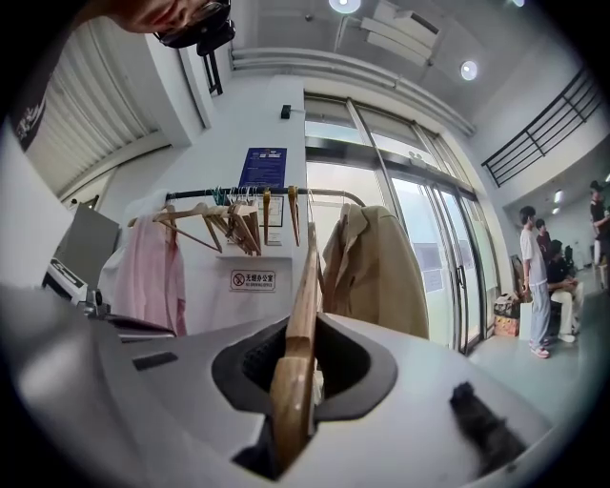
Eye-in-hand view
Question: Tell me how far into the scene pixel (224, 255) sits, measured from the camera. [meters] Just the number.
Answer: 0.740

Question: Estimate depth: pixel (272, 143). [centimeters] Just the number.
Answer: 102.6

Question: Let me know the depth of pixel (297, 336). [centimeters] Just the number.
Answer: 6.7

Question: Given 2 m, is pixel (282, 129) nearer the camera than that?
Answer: yep

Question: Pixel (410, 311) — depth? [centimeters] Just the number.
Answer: 20.7

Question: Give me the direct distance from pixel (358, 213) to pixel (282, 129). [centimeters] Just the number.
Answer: 124.1

